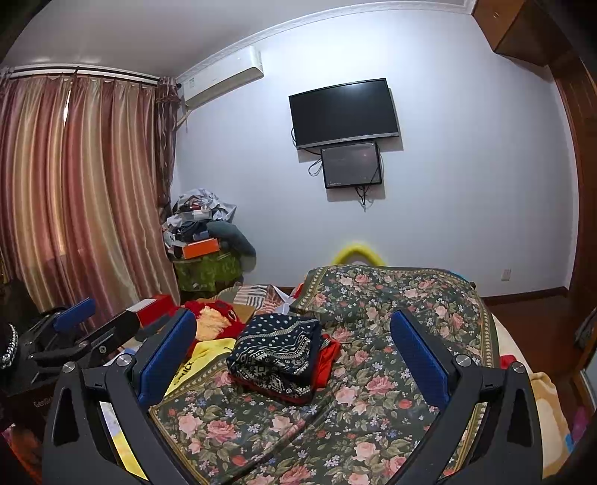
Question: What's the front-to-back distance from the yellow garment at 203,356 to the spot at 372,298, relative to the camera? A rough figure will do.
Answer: 7 inches

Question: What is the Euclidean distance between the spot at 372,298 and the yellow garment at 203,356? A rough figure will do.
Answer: 24 inches

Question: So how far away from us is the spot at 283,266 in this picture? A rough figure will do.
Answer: 75 inches

